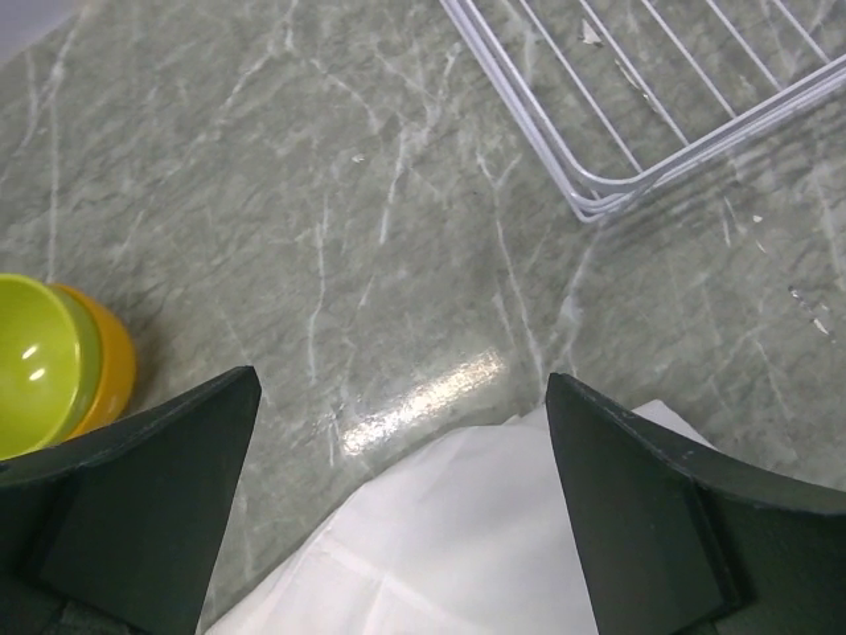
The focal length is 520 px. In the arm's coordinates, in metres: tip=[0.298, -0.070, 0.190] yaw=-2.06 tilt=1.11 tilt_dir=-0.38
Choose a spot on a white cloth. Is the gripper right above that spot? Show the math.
White cloth: pixel (454, 543)
Where the gripper would land: (475, 411)
Offset right in the picture: about -0.006 m
Offset up in the picture: about -0.069 m
Picture right, in the arm's axes = (cos(yaw), sin(yaw)) = (cos(-2.06), sin(-2.06)) = (-0.470, -0.883)
Picture up, in the arm's axes = (-sin(yaw), cos(yaw)) = (0.883, -0.470)
Move = offset right * picture right + offset up * picture up = -0.006 * (-0.470, -0.883) + (-0.069) * (0.883, -0.470) = (-0.058, 0.038) m
New position = tip + move = (0.298, -0.070) + (-0.058, 0.038) = (0.240, -0.032) m
Distance to move = sqrt((-0.058)^2 + 0.038^2) = 0.069 m
Lined up (within 0.02 m)? 0.069 >= 0.02, so no
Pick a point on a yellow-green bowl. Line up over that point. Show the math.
Yellow-green bowl: pixel (50, 357)
Where the gripper would land: (475, 411)
Offset right in the picture: about -0.286 m
Offset up in the picture: about 0.033 m
Picture right, in the arm's axes = (cos(yaw), sin(yaw)) = (cos(-2.06), sin(-2.06)) = (-0.470, -0.883)
Picture up, in the arm's axes = (-sin(yaw), cos(yaw)) = (0.883, -0.470)
Move = offset right * picture right + offset up * picture up = -0.286 * (-0.470, -0.883) + 0.033 * (0.883, -0.470) = (0.164, 0.237) m
New position = tip + move = (0.298, -0.070) + (0.164, 0.237) = (0.462, 0.167) m
Distance to move = sqrt(0.164^2 + 0.237^2) = 0.288 m
Lined up before the move (within 0.02 m)? 0.288 >= 0.02, so no
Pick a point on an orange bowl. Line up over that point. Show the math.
Orange bowl: pixel (113, 393)
Where the gripper would land: (475, 411)
Offset right in the picture: about -0.222 m
Offset up in the picture: about 0.008 m
Picture right, in the arm's axes = (cos(yaw), sin(yaw)) = (cos(-2.06), sin(-2.06)) = (-0.470, -0.883)
Picture up, in the arm's axes = (-sin(yaw), cos(yaw)) = (0.883, -0.470)
Move = offset right * picture right + offset up * picture up = -0.222 * (-0.470, -0.883) + 0.008 * (0.883, -0.470) = (0.111, 0.192) m
New position = tip + move = (0.298, -0.070) + (0.111, 0.192) = (0.409, 0.122) m
Distance to move = sqrt(0.111^2 + 0.192^2) = 0.222 m
Lined up before the move (within 0.02 m)? 0.222 >= 0.02, so no
